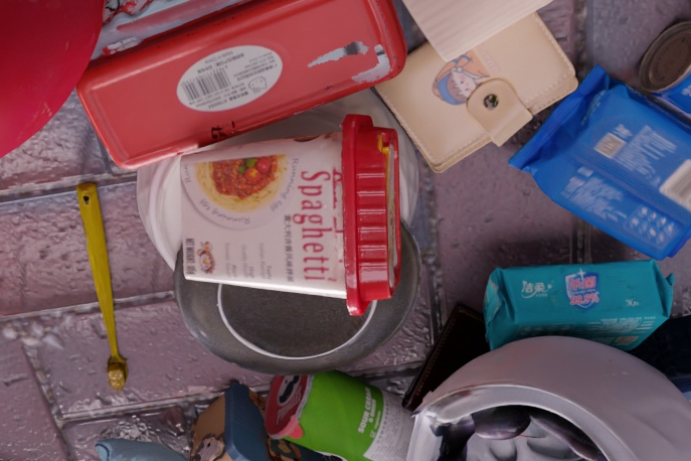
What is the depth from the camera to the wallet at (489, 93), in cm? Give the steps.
Opposite edges: (407, 133), (551, 32)
Physical span parallel to the image plane ≈ 11.8 cm
Span in the image = √((551 − 407)² + (133 − 32)²) = 176 px
Focal length ≈ 920 px
Depth = focal length × physical span ÷ span in the image = 920 × 11.8 ÷ 176 = 61.7 cm
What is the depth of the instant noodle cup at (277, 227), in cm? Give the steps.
Opposite edges: (181, 212), (401, 212)
Physical span parallel to the image plane ≈ 13.5 cm
Span in the image = 401 − 181 = 220 px
Depth = focal length × physical span ÷ span in the image = 920 × 13.5 ÷ 220 = 56.5 cm
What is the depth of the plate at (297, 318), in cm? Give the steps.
Opposite edges: (177, 307), (419, 279)
Physical span parallel to the image plane ≈ 17.3 cm
Span in the image = √((419 − 177)² + (307 − 279)²) = 244 px
Depth = focal length × physical span ÷ span in the image = 920 × 17.3 ÷ 244 = 65.2 cm
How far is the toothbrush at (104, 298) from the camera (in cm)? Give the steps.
Opposite edges: (86, 181), (121, 390)
Physical span parallel to the image plane ≈ 16.3 cm
Span in the image = √((121 − 86)² + (390 − 181)²) = 212 px
Depth = focal length × physical span ÷ span in the image = 920 × 16.3 ÷ 212 = 70.7 cm
